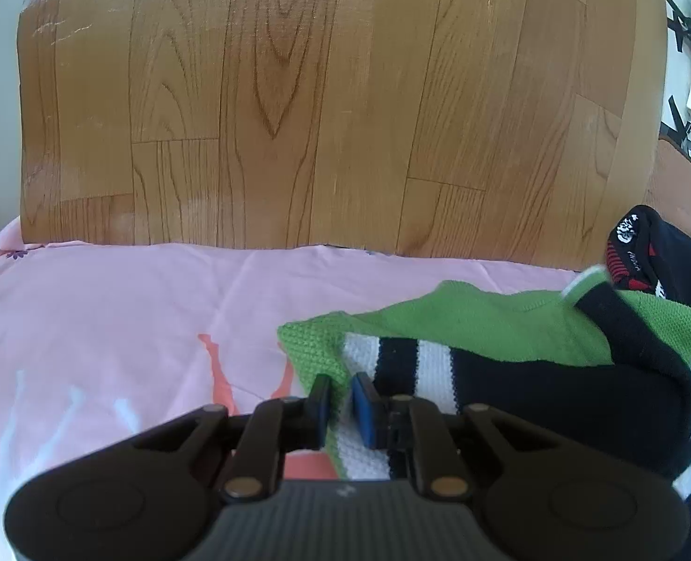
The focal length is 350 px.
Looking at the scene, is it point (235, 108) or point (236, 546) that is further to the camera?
point (235, 108)

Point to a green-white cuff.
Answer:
(590,284)

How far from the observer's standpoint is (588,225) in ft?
1.20

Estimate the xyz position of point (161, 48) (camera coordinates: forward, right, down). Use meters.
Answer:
(0.217, -0.155, -0.200)

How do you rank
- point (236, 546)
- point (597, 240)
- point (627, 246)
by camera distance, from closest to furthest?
1. point (236, 546)
2. point (627, 246)
3. point (597, 240)

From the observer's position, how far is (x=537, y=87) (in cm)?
27.5

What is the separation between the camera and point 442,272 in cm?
32.8

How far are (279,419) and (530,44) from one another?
37.5 centimetres

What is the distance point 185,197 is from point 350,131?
160mm

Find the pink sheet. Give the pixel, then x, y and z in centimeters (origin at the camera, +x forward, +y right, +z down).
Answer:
[127, 317], at (20.1, -14.6, 2.3)

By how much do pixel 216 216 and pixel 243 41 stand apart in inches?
6.39

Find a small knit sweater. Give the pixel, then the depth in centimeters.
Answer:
(478,317), 23.2 centimeters

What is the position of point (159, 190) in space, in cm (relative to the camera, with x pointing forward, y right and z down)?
(28.5, -17.2, -8.6)

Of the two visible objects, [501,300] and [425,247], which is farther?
[425,247]

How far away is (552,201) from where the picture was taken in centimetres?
34.5

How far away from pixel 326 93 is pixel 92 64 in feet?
0.73

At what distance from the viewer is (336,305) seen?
24.9 centimetres

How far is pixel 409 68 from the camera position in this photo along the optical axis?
26.2 cm

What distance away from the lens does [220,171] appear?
0.949 ft

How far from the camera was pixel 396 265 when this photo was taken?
32.3cm
